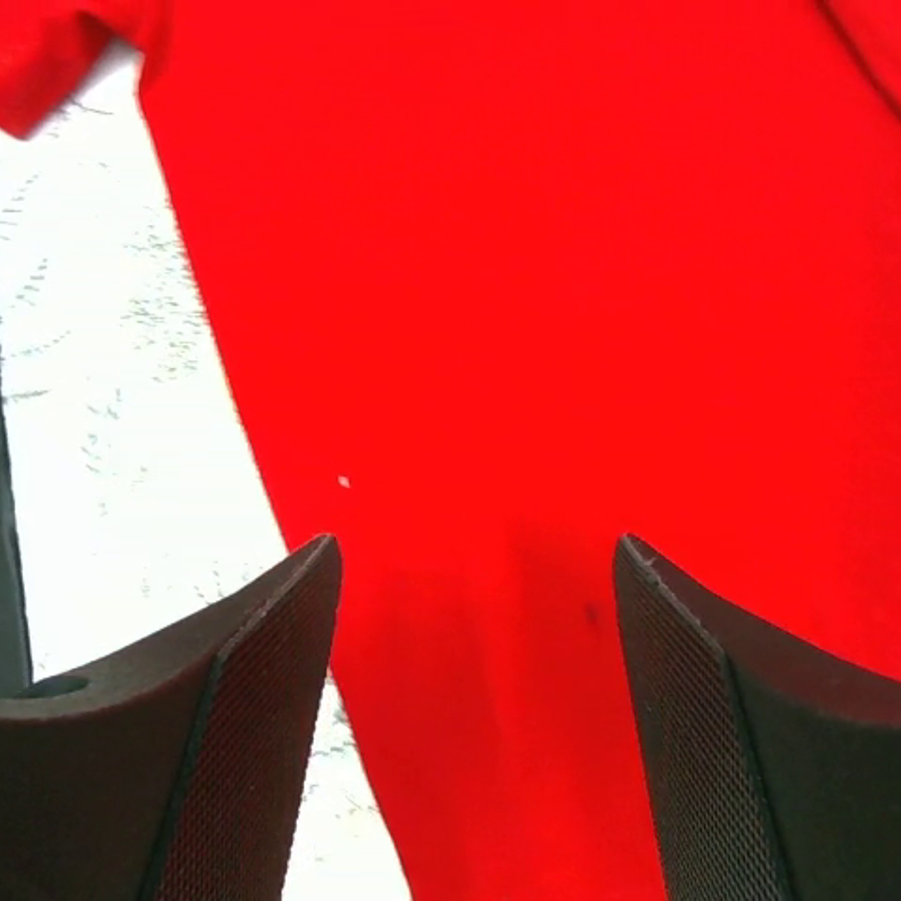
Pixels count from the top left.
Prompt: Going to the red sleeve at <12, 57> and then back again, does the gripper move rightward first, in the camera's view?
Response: No.

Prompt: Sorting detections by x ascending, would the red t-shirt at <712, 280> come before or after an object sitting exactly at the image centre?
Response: After.

